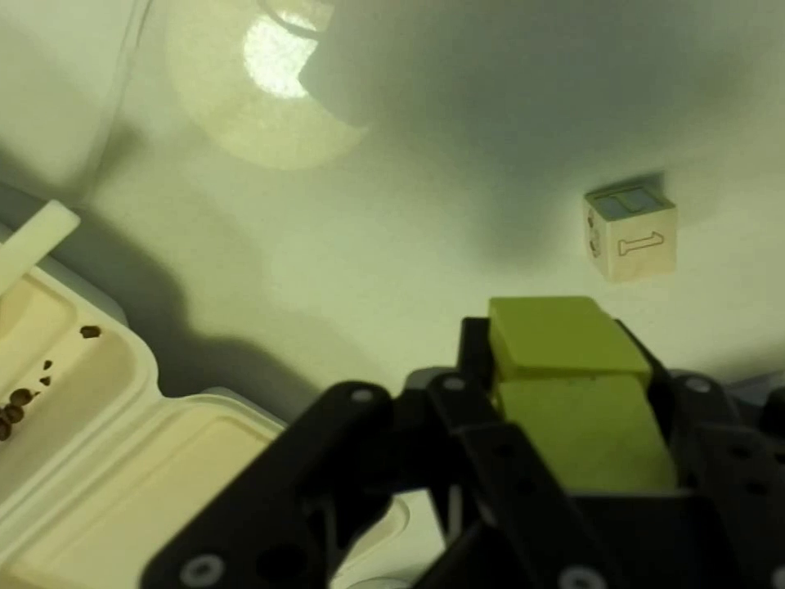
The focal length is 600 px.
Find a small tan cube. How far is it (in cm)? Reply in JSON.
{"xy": [631, 215], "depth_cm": 24.3}
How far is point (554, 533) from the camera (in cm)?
7.6
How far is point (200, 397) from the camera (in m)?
0.254
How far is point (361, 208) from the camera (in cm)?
25.8
